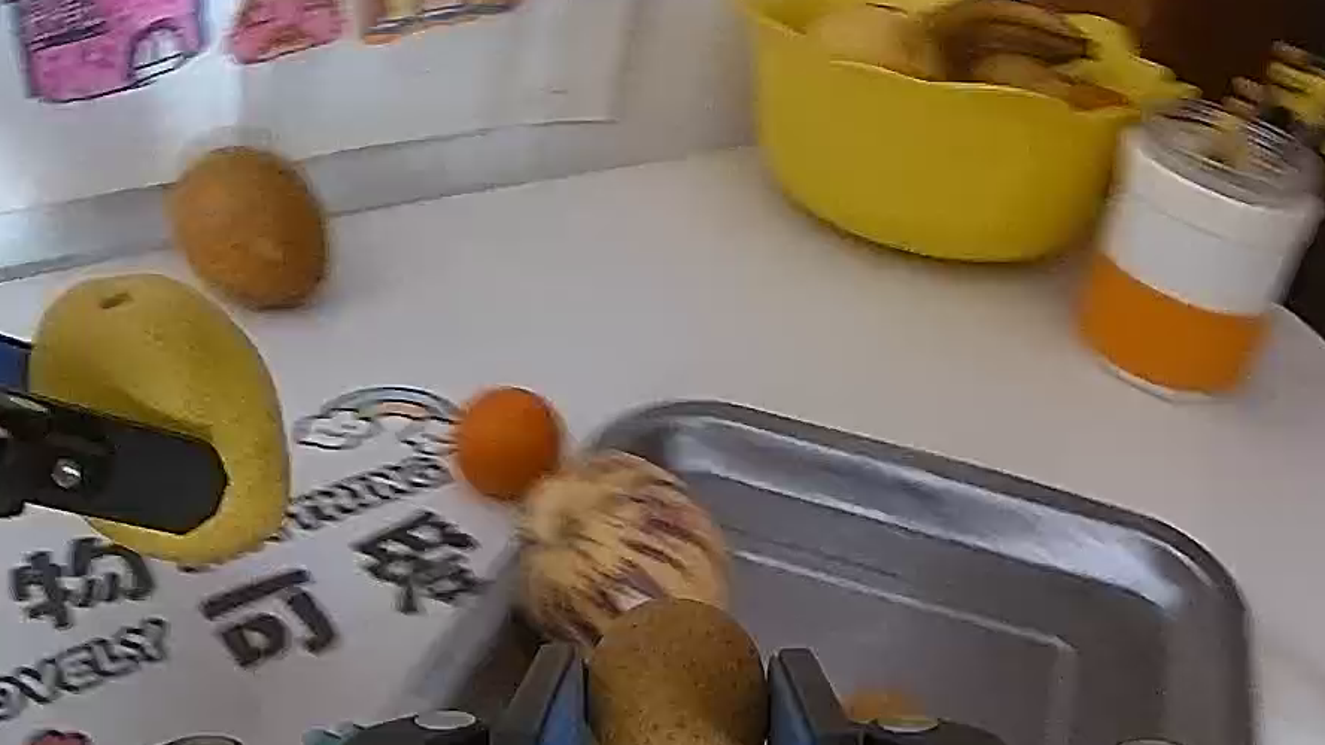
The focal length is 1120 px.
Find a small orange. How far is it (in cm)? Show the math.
Pixel: (510, 435)
Opposite edges: (466, 481), (546, 401)
Apparent size = sqrt((546 - 466)^2 + (481 - 401)^2) = 113 px
True size: about 3.2 cm
Depth = focal length * true size / apparent size = 1120 * 3.2 / 113 = 31.7 cm
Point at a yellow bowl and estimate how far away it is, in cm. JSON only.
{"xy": [974, 173], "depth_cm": 41.4}
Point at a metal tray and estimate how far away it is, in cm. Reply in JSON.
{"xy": [1064, 623], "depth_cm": 29.0}
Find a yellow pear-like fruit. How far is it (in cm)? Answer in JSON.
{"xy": [145, 347], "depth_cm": 20.4}
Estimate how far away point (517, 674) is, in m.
0.255
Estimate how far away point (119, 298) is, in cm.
20.9
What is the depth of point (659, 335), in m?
0.395
